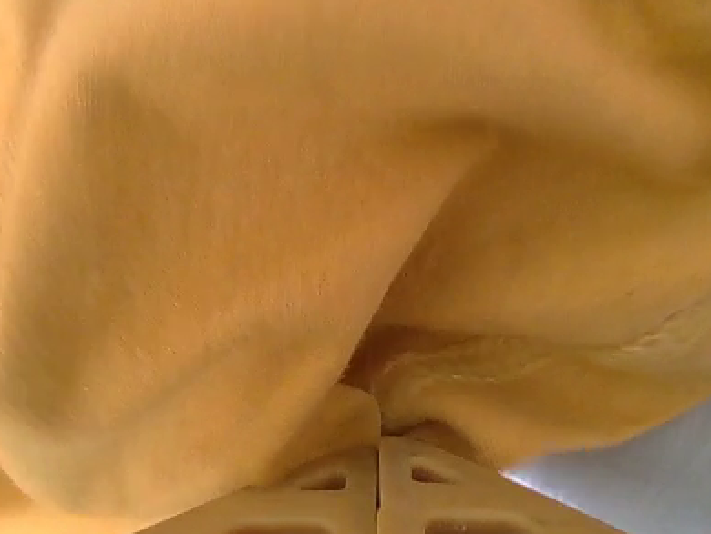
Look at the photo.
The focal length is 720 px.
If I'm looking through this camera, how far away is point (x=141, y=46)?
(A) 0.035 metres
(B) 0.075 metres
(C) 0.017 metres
B
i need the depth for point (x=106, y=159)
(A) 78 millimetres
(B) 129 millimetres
A
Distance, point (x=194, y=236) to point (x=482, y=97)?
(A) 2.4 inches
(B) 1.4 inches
B
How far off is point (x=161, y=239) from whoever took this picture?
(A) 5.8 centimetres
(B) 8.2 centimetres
B
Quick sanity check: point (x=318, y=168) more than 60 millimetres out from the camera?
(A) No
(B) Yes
B
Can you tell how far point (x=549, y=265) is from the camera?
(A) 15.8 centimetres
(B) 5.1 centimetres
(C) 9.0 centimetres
C
